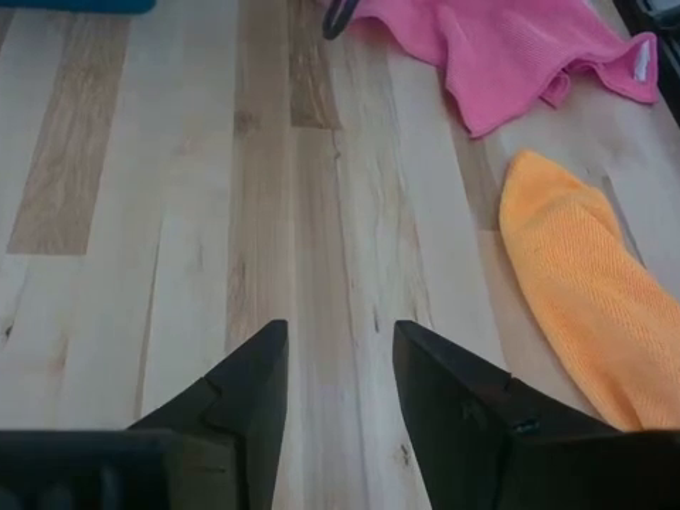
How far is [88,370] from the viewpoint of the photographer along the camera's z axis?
241mm

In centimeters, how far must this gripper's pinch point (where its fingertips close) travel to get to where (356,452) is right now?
17.1

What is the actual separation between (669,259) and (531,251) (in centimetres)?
13.4

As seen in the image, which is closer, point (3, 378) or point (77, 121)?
point (3, 378)

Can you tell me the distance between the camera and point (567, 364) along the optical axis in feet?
0.99

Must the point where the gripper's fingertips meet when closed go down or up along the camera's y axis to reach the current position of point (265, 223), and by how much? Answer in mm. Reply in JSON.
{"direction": "up", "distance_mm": 41}

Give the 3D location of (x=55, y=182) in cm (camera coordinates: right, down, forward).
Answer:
(-18.8, -4.8, 28.7)

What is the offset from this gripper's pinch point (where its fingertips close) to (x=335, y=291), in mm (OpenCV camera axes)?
(-4, 4, 188)

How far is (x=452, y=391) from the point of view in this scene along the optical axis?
0.08 metres

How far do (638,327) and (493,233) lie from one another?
0.11 meters

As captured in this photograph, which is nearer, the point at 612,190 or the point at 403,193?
the point at 403,193

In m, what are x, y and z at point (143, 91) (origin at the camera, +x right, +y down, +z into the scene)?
(-0.149, -0.124, 0.337)

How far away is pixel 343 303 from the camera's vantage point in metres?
0.29

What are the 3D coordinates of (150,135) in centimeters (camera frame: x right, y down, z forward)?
(-13.6, -8.6, 32.1)

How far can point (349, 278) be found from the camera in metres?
0.30

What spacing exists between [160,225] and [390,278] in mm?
154

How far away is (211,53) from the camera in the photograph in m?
0.37

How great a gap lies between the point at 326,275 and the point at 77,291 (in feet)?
0.50

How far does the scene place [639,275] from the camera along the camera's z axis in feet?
1.00

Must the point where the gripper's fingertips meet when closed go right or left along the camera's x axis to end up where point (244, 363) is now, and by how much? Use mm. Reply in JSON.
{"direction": "left", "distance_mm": 17}

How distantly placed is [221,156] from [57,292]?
0.464ft

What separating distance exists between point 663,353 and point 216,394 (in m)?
0.29

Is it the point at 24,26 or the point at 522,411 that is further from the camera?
the point at 24,26

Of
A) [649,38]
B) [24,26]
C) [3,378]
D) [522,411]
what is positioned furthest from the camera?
[649,38]

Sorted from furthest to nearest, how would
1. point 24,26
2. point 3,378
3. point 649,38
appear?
1. point 649,38
2. point 24,26
3. point 3,378

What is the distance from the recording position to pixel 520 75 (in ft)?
1.35

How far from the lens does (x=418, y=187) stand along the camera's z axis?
351 mm
